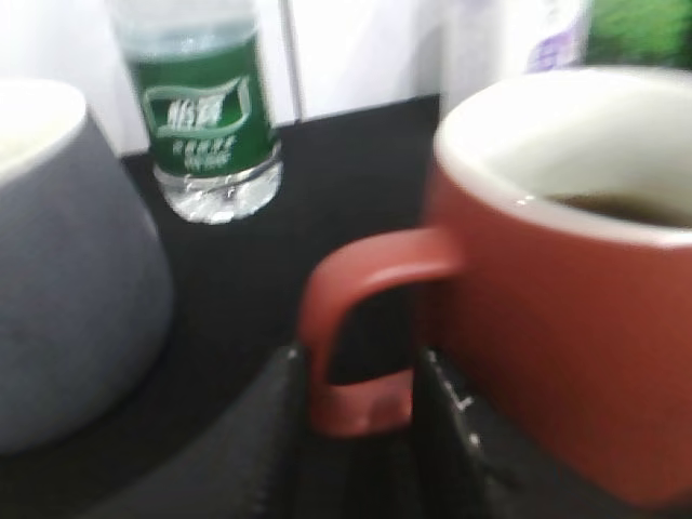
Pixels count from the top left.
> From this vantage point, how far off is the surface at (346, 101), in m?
The depth is 0.347m.
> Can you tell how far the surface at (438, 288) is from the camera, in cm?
12.4cm from the camera.
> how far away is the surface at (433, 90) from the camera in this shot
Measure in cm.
36.3cm.
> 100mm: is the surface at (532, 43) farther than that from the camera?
Yes.
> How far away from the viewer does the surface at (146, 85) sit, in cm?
It's 21.5cm away.
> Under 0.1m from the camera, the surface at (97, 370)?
No.
